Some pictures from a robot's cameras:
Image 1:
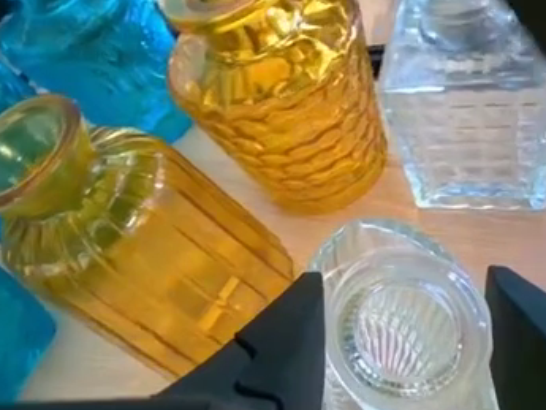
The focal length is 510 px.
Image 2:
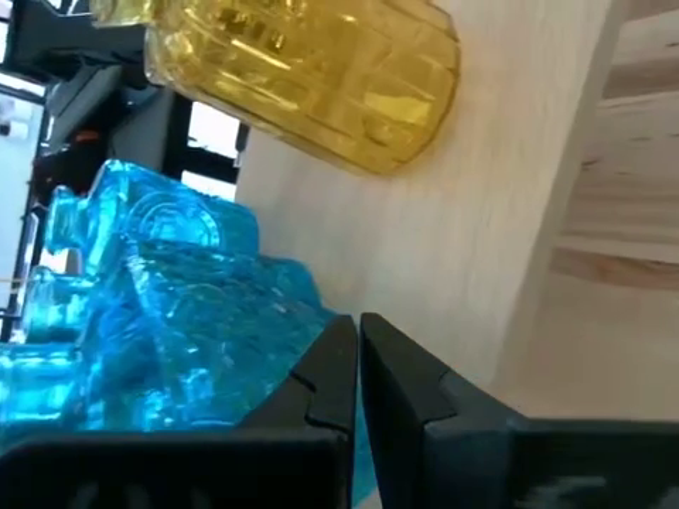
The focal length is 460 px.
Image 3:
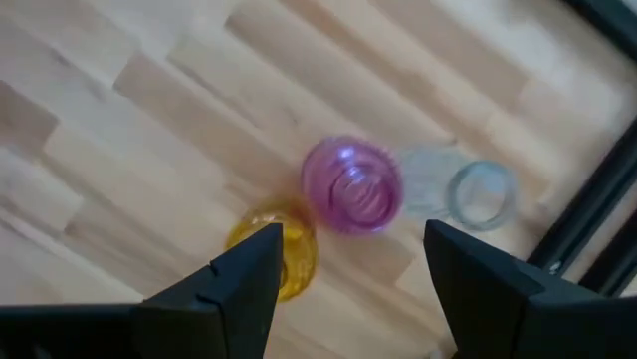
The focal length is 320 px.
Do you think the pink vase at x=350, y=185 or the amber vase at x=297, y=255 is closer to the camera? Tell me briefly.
Looks like the pink vase.
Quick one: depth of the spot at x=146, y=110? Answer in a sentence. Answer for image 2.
It's about 75.6 cm away.
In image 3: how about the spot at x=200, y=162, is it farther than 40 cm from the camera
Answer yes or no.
no
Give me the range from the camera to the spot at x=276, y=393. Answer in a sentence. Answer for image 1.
The depth is 6.1 cm.
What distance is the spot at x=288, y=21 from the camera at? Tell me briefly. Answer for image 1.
Roughly 16.8 cm.
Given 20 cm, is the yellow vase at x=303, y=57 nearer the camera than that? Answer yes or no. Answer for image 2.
yes
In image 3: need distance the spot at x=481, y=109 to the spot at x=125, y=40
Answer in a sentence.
That's roughly 29.8 cm.
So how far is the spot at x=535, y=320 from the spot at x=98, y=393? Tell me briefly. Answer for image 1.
Approximately 20.1 cm.
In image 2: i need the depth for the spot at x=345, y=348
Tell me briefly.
Looks like 8.4 cm.
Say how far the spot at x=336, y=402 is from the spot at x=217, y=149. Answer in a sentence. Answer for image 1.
The distance is about 18.0 cm.
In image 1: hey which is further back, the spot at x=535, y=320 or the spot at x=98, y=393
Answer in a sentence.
It's the spot at x=98, y=393.
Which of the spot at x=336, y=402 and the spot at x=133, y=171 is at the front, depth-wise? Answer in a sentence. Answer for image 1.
The spot at x=336, y=402 is the nearer one.
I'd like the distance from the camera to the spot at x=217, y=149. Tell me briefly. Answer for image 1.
Around 27.5 cm.
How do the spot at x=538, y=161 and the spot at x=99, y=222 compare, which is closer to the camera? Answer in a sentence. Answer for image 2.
It looks like the spot at x=538, y=161 is nearer.
